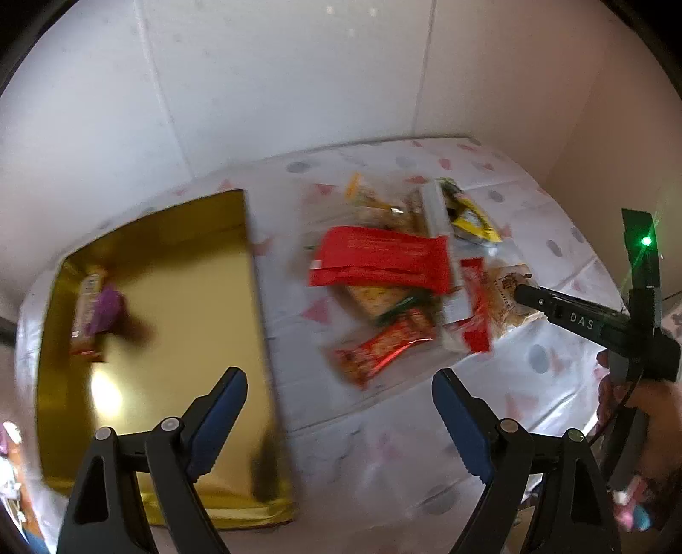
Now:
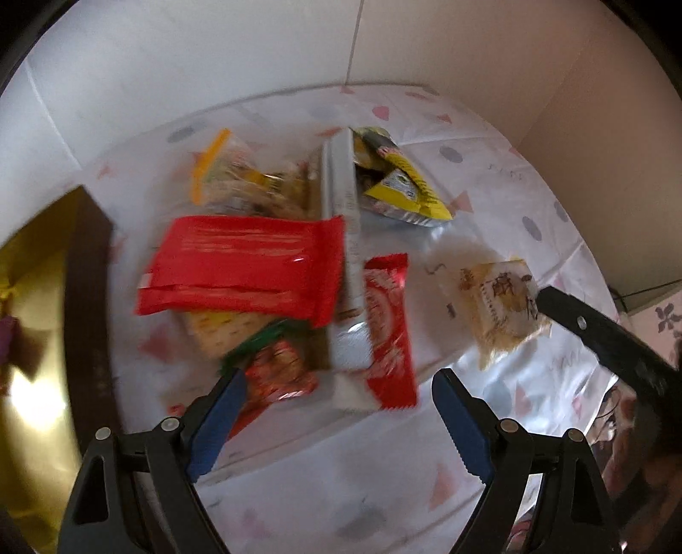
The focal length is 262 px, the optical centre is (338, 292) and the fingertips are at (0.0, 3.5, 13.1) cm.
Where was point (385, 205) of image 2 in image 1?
[463, 230]
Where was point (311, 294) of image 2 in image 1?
[436, 277]
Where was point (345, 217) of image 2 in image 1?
[447, 236]
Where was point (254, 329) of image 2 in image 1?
[399, 298]
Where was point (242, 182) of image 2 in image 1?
[377, 209]
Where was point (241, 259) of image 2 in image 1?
[392, 254]
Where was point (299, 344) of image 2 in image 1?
[424, 310]
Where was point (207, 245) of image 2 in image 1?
[366, 245]
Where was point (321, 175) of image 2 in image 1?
[424, 210]
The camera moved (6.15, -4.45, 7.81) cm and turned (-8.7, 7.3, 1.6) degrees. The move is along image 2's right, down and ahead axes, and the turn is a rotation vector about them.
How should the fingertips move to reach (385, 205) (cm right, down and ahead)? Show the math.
Same point in image 1: (463, 230)
Lens distortion: too large to triangulate
Depth by eye ≈ 14.6 cm
Right of the camera ≈ 2.7 cm
Down from the camera ≈ -5.2 cm
Offset = (right, down, depth) - fingertips = (2.7, -5.2, 14.6) - (0.0, 3.5, 13.1) = (2.7, -8.7, 1.5) cm
Would the fingertips close on that exact spot? no
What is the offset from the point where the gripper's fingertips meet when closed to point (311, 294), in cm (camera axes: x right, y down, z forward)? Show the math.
Same point in image 1: (436, 277)
Lens distortion: too large to triangulate
Depth by eye ≈ 11.3 cm
Right of the camera = (x - centre x) · depth / focal length = (311 - 338) · 11.3 / 262 = -1.2 cm
Down from the camera = (y - centre y) · depth / focal length = (294 - 292) · 11.3 / 262 = 0.1 cm
Offset = (right, down, depth) - fingertips = (-1.2, 0.1, 11.3) - (0.0, 3.5, 13.1) = (-1.2, -3.4, -1.8) cm
Would the fingertips close on that exact spot? no
